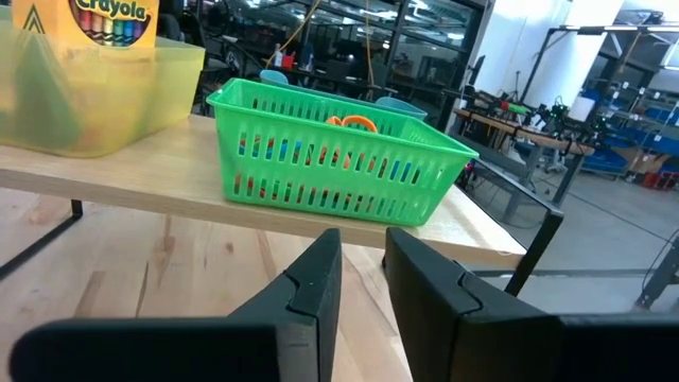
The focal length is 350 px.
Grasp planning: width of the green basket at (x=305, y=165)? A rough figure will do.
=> 135 millimeters.
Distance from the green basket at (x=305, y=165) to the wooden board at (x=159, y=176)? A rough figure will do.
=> 96 millimeters.
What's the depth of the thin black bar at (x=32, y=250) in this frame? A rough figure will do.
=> 330 millimeters.
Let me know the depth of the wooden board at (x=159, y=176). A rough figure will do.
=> 215 millimeters.
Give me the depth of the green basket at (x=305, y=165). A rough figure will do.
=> 192 millimeters.
